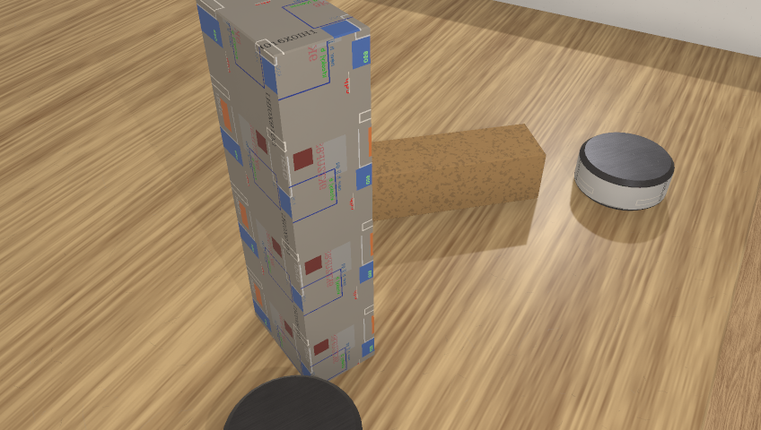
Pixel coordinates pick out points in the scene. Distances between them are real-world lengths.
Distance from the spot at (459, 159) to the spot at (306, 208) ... 0.252 m
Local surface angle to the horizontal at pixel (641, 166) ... 0°
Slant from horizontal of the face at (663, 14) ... 90°
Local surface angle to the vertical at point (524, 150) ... 90°
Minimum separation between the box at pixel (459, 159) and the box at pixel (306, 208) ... 0.070 m
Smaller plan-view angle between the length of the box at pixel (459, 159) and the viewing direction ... 78°
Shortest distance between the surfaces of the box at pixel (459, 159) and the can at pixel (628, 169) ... 0.041 m
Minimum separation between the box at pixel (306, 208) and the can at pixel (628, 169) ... 0.264 m
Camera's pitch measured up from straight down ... 49°
